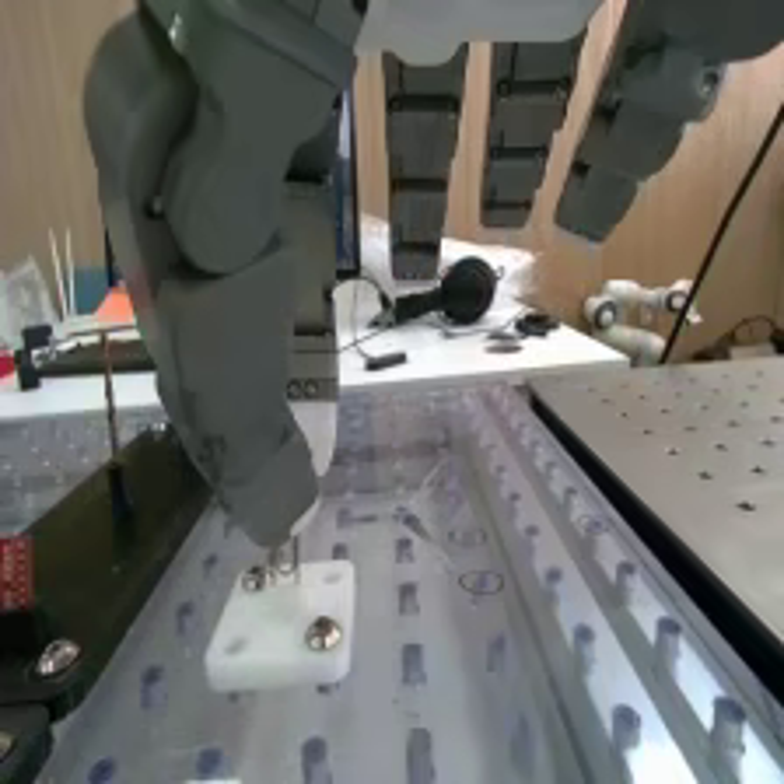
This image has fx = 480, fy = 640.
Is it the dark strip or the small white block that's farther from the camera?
the dark strip
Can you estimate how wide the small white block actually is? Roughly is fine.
4 centimetres
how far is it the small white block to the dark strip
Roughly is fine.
7 centimetres
